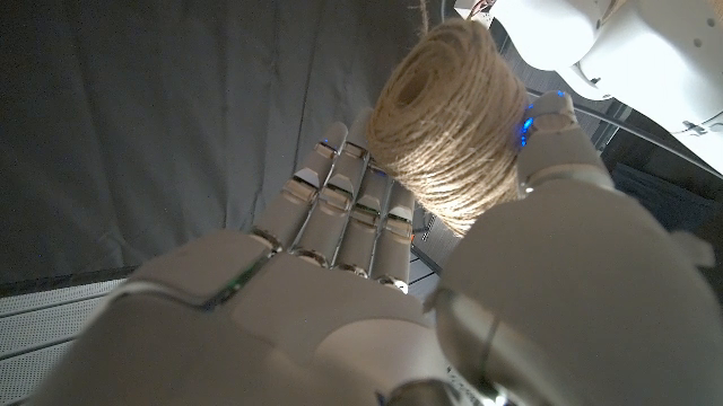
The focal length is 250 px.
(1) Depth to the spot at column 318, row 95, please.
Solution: The spot at column 318, row 95 sits about 63.4cm away.
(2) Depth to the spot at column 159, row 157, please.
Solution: The spot at column 159, row 157 sits about 51.3cm away.
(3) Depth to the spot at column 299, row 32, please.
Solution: The spot at column 299, row 32 sits about 54.3cm away.
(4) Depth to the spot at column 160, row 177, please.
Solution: The spot at column 160, row 177 sits about 53.2cm away.
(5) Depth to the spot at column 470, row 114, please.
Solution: The spot at column 470, row 114 sits about 9.6cm away.
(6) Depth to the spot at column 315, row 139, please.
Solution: The spot at column 315, row 139 sits about 69.2cm away.
